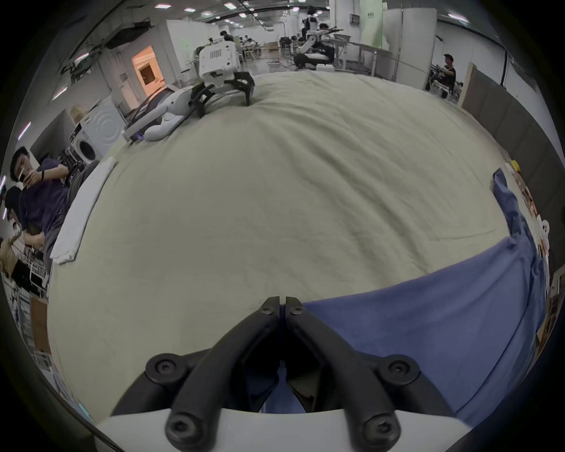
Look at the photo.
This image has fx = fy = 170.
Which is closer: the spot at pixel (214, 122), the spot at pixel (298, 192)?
the spot at pixel (298, 192)
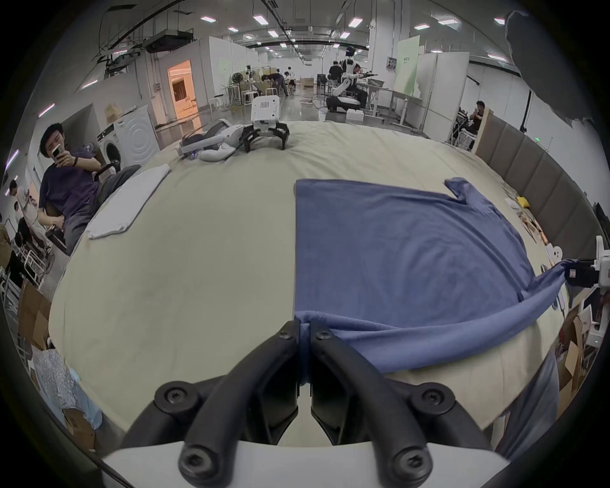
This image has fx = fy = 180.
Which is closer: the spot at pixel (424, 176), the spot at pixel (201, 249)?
the spot at pixel (201, 249)
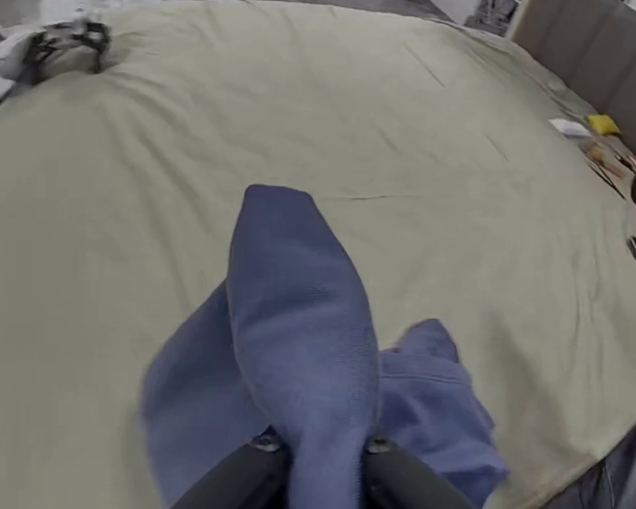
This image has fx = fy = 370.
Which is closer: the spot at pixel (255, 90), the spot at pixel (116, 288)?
the spot at pixel (116, 288)
